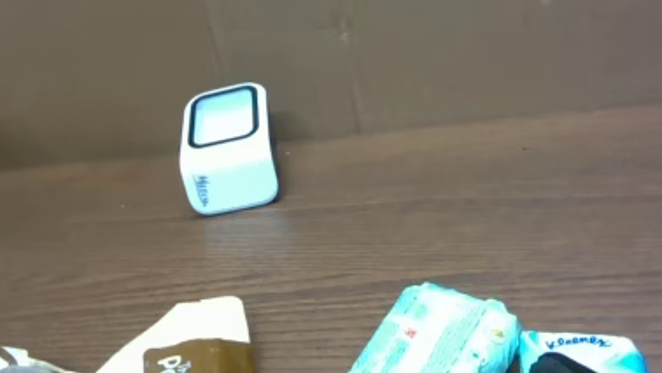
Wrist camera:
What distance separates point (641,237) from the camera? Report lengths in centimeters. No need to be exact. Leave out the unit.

40

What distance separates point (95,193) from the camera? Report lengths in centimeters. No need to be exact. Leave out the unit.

66

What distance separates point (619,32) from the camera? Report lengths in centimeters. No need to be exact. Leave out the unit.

55

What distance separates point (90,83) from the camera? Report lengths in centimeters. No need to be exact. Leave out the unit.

74

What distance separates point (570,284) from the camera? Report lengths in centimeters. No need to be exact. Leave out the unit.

38

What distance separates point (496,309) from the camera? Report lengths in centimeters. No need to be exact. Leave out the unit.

32

